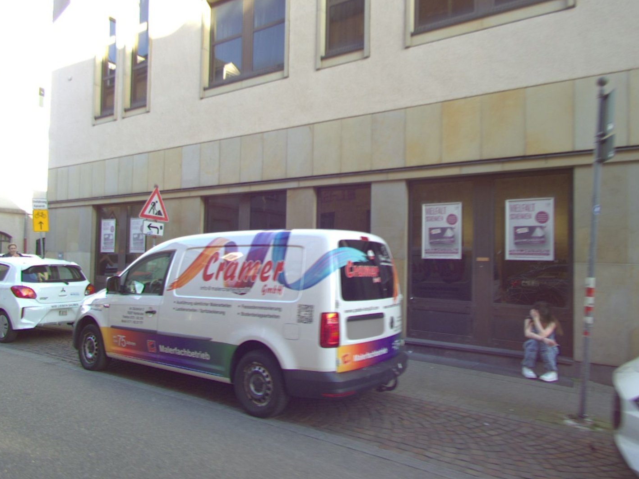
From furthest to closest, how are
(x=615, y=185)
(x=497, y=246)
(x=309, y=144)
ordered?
(x=309, y=144), (x=497, y=246), (x=615, y=185)

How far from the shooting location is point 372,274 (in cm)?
438

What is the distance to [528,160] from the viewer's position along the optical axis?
6343 mm

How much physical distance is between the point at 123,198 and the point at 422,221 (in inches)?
309

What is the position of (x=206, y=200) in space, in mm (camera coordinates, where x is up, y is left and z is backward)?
(855, 2506, -9955)

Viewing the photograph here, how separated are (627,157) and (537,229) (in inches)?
53.6

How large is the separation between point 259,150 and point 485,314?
5.18m

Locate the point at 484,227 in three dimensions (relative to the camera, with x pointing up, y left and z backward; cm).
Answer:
(18, -248, -680)

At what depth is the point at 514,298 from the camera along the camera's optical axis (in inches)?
259

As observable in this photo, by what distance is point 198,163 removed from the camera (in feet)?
32.7

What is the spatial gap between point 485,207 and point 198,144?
631 cm

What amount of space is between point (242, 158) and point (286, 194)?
1287mm

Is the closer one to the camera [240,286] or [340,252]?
[340,252]

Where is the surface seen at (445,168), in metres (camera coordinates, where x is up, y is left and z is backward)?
(1.06, -1.93, -6.96)

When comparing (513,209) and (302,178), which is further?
(302,178)

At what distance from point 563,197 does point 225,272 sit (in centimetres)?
456

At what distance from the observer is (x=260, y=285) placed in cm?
437

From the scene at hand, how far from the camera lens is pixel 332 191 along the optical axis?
821 centimetres

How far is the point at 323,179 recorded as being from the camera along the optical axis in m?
8.12

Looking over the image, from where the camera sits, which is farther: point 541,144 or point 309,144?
point 309,144

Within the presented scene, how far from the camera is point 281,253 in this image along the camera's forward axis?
170 inches

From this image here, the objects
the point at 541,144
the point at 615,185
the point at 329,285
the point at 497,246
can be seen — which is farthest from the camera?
the point at 497,246

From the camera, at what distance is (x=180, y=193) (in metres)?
10.2
